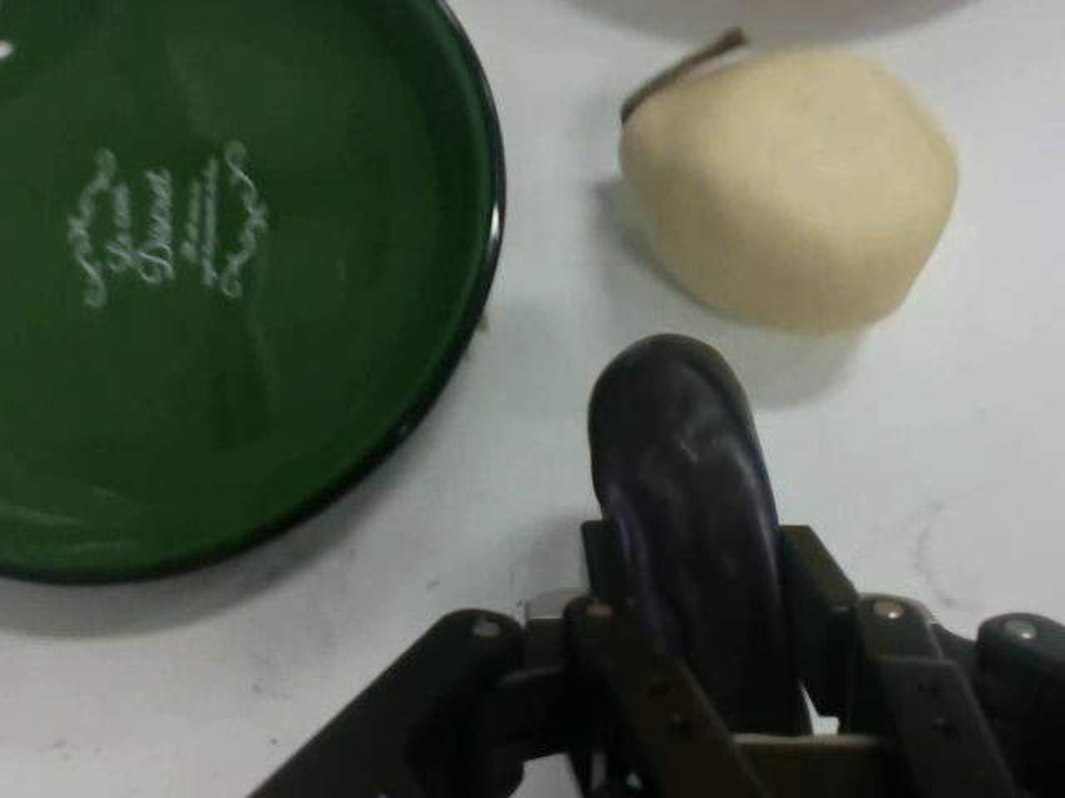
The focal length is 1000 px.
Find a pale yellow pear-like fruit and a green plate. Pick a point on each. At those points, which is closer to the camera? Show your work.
Pale yellow pear-like fruit: at (791, 185), depth ≈ 24.8 cm
Green plate: at (233, 283), depth ≈ 30.6 cm
Comparison: 24.8 < 30.6
Answer: pale yellow pear-like fruit
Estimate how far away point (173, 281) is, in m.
0.307
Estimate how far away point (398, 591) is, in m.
0.282
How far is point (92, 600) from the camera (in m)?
0.287
